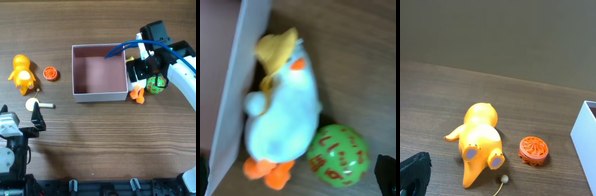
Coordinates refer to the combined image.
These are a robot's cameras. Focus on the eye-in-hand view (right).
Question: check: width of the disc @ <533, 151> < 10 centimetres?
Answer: Yep.

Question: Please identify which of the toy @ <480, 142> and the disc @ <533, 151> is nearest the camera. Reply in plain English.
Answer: Looking at the toy @ <480, 142> and the disc @ <533, 151>, the camera sits closer to the toy.

